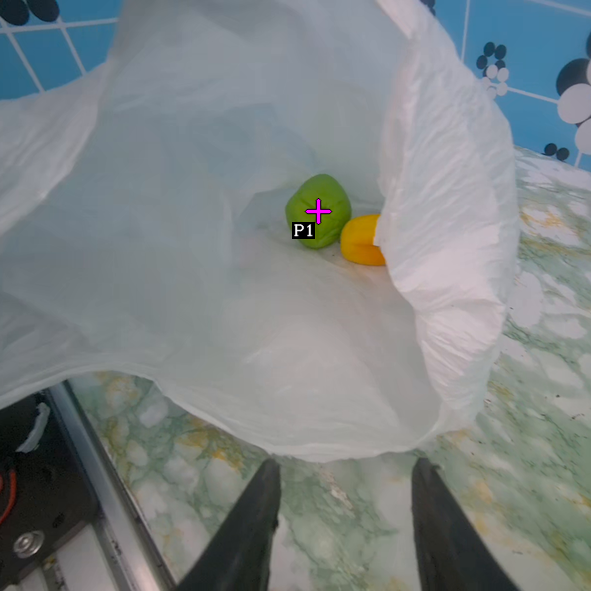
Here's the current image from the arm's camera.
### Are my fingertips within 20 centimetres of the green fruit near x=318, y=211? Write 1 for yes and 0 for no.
0

